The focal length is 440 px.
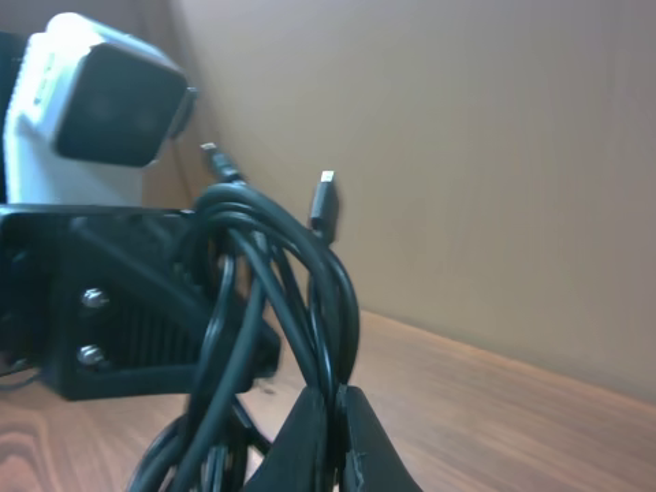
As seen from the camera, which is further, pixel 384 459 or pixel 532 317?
pixel 532 317

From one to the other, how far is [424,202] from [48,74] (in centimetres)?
62.5

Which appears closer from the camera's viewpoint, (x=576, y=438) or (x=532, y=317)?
(x=576, y=438)

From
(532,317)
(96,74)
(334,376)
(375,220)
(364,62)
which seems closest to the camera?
(334,376)

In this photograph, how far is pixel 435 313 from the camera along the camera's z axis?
2.608 ft

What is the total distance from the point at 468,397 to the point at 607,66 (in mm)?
459

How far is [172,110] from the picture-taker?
17.5cm

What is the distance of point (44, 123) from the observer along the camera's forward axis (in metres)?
0.152

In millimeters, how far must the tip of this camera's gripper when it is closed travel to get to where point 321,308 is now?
22

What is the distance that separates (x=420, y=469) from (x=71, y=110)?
54.2cm

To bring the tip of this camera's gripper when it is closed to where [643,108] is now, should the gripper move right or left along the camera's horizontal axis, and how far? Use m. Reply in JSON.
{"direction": "right", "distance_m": 0.342}

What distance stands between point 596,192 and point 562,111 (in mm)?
107

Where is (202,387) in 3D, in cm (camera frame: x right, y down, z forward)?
(-3.8, 4.3, 13.5)

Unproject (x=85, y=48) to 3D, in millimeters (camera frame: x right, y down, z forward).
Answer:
(-78, -64, 142)

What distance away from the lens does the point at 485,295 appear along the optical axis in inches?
27.78

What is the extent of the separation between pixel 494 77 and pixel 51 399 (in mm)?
910

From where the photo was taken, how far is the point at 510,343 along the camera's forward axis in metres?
0.704

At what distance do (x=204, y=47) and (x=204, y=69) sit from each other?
49mm

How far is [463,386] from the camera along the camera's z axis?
0.660 meters

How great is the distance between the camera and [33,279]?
147mm

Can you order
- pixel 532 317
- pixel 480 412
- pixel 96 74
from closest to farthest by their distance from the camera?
pixel 96 74 < pixel 480 412 < pixel 532 317

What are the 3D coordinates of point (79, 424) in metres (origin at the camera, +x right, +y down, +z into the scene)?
(-0.408, 0.293, 0.729)

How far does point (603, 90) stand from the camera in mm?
492

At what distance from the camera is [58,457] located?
66.8 cm

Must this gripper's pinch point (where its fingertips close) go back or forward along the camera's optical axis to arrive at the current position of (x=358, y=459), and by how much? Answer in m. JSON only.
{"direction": "back", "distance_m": 0.033}

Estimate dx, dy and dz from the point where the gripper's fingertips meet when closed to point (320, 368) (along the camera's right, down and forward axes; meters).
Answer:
(-0.003, -0.008, 0.001)

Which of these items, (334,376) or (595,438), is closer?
(334,376)
